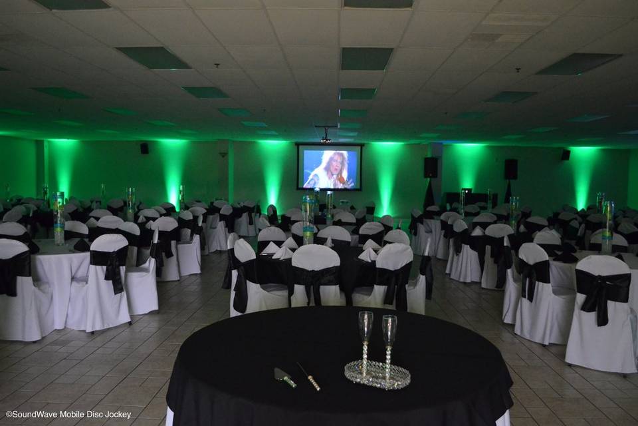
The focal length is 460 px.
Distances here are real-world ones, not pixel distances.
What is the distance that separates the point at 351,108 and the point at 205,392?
7.35m

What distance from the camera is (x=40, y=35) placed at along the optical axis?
14.4 ft

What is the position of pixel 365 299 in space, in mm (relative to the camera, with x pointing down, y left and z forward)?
(828, -444, 4383)

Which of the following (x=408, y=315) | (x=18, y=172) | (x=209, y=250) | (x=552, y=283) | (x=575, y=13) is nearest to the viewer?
(x=408, y=315)

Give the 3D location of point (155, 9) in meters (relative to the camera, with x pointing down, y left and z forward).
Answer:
(-1.65, 1.33, 3.70)

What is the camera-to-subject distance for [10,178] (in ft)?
51.0

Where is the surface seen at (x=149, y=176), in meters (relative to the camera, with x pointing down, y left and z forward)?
(-1.34, 6.24, 16.80)

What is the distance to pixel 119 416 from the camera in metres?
3.04

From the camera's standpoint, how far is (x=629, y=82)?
5.95m

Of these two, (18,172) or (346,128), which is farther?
(18,172)

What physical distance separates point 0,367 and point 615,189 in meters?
18.9

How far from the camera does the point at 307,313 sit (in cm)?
249

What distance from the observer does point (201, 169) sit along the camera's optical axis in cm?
1670

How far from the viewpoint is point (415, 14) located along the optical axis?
146 inches

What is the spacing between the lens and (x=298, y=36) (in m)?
4.31

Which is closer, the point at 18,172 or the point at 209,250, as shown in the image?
the point at 209,250

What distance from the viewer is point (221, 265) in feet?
27.7

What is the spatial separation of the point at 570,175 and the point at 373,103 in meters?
12.2

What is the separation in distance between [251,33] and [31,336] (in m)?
3.55

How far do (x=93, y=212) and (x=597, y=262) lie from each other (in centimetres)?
742

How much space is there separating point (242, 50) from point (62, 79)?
3149mm

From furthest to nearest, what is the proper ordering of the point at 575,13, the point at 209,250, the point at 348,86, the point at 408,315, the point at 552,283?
1. the point at 209,250
2. the point at 348,86
3. the point at 552,283
4. the point at 575,13
5. the point at 408,315

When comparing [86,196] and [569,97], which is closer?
[569,97]
